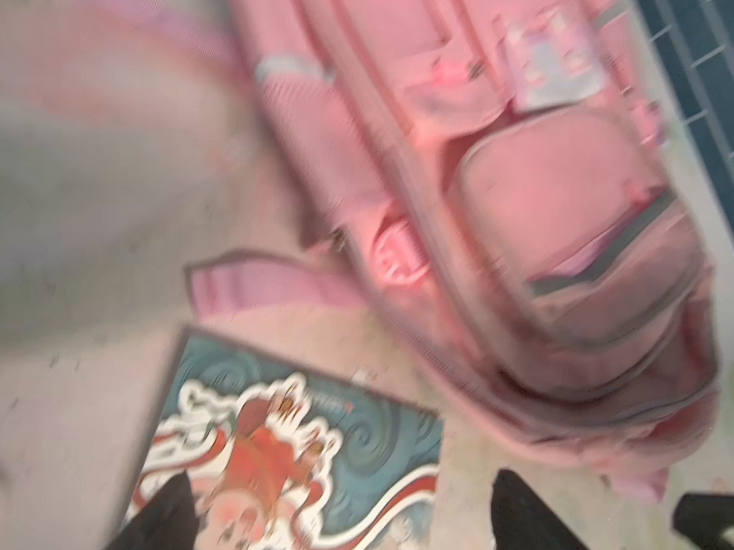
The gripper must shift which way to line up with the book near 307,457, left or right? left
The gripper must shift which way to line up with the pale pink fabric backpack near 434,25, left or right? right
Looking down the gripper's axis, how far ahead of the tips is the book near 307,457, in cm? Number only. 9.5
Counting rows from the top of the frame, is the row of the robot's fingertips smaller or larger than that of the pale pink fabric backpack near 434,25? larger
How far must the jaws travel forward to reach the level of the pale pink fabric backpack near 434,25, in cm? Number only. 26.4
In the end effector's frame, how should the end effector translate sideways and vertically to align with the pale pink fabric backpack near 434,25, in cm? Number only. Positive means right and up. (6.6, 8.6)
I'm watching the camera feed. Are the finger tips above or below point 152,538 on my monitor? above
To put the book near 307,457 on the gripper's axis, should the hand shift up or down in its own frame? down
